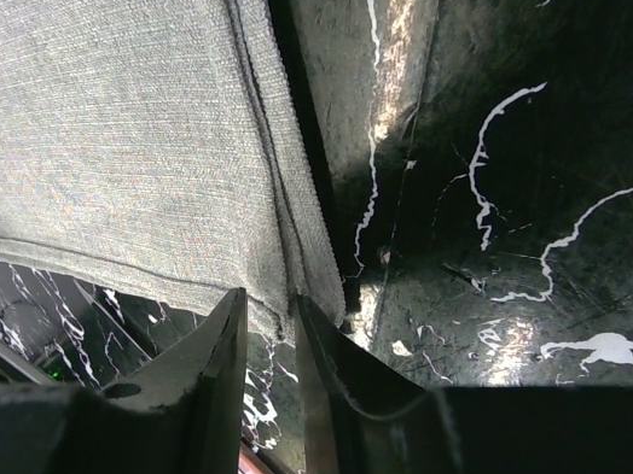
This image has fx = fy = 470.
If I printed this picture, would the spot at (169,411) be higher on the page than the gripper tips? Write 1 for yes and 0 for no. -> 0.
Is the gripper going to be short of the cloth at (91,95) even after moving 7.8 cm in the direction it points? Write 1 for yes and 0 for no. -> 0
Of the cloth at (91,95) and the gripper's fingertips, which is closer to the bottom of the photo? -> The gripper's fingertips.
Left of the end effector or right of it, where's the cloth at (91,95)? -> Left.
